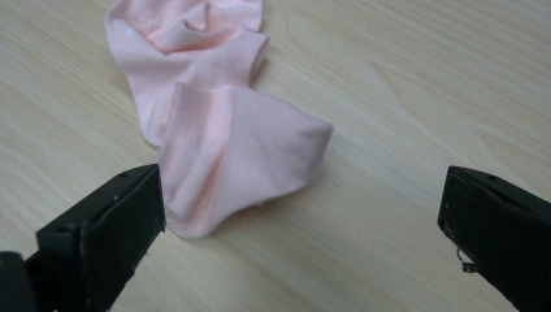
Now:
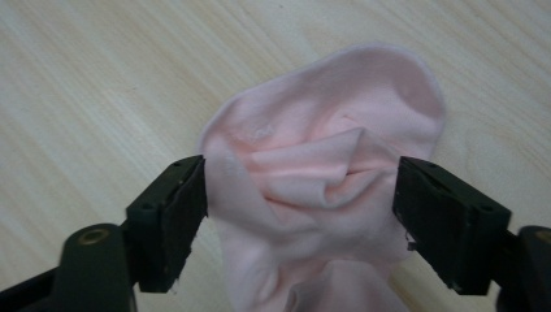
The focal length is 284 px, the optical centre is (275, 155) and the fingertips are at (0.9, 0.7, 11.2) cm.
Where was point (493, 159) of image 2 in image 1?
[302, 26]
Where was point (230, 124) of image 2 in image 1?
[129, 15]
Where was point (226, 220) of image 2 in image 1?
[134, 72]
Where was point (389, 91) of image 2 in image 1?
out of view
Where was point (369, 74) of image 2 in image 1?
out of view
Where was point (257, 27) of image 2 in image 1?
out of view
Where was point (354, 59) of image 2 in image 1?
out of view
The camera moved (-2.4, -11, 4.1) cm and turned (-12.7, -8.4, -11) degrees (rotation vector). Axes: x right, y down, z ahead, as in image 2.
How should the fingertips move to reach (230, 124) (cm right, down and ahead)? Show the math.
Same point in image 1: (129, 15)
Lens distortion: small
Corrected for the turn = (129, 15) rotated by (12.7, 8.4, 11) degrees = (198, -88)
Parallax in y = -88 - 124 = -212 px
Pixels from centre = -88 - 155 = -243 px
Depth = (focal length * move down - pixels from centre * move ahead) / parallax = (284 * (-11) - (-243) * 4.1) / (-212) = (-3124 - (-996.3)) / (-212) = -2127.7 / (-212) = 10.0 cm
Right of the camera = (x - centre x) * depth / focal length = (230 - 275) * 10.0 / 284 = -1.6 cm
Down from the camera = (y - centre y) * depth / focal length = (124 - 155) * 10.0 / 284 = -1.1 cm
Offset = (right, down, depth) - fingertips = (-1.6, -1.1, 10.0) - (0.9, 0.7, 11.2) = (-2.5, -1.8, -1.2) cm
If I closed now, would that point be between the fingertips? no
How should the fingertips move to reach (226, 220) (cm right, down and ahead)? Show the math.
Same point in image 1: (134, 72)
Lens distortion: small
Corrected for the turn = (134, 72) rotated by (12.7, 8.4, 11) degrees = (196, -18)
Parallax in y = -18 - 220 = -238 px
Pixels from centre = -18 - 155 = -173 px
Depth = (focal length * move down - pixels from centre * move ahead) / parallax = (284 * (-11) - (-173) * 4.1) / (-238) = (-3124 - (-709.3)) / (-238) = -2414.7 / (-238) = 10.1 cm
Right of the camera = (x - centre x) * depth / focal length = (226 - 275) * 10.1 / 284 = -1.7 cm
Down from the camera = (y - centre y) * depth / focal length = (220 - 155) * 10.1 / 284 = 2.3 cm
Offset = (right, down, depth) - fingertips = (-1.7, 2.3, 10.1) - (0.9, 0.7, 11.2) = (-2.6, 1.6, -1.1) cm
If I closed now, would that point be between the fingertips? maybe
